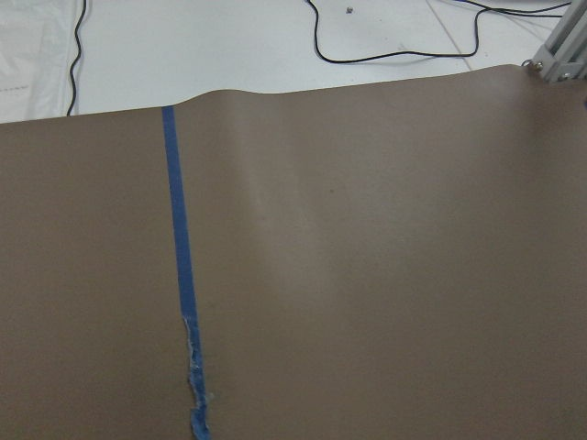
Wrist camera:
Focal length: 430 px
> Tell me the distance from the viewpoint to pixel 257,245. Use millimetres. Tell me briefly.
Pixel 257,245 is at a depth of 313 millimetres.
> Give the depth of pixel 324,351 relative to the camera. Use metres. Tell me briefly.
Relative to the camera, pixel 324,351 sits at a depth of 0.278 metres.
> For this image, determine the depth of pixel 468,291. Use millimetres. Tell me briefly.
The depth of pixel 468,291 is 307 millimetres.
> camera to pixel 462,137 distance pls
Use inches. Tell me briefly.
The camera is separated from pixel 462,137 by 15.2 inches.
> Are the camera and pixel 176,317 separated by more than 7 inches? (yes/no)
yes
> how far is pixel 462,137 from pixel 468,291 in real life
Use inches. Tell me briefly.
Going straight from pixel 468,291 to pixel 462,137 covers 5.9 inches.
